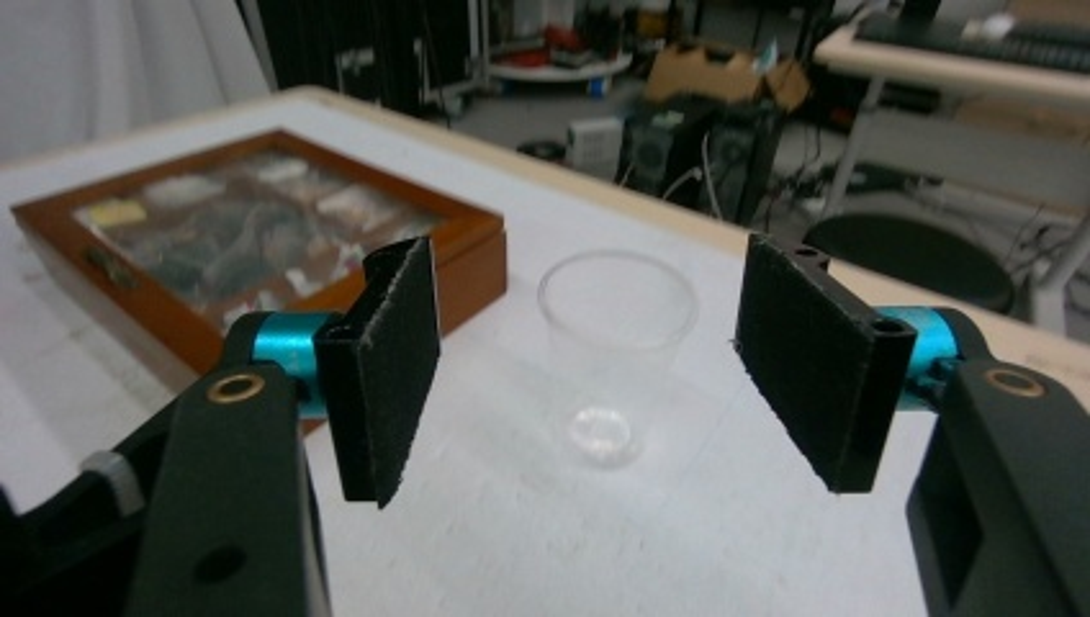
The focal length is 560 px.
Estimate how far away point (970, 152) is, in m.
1.458
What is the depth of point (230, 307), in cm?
29.8
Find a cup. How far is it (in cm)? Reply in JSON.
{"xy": [615, 296], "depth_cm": 28.0}
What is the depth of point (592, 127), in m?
2.153
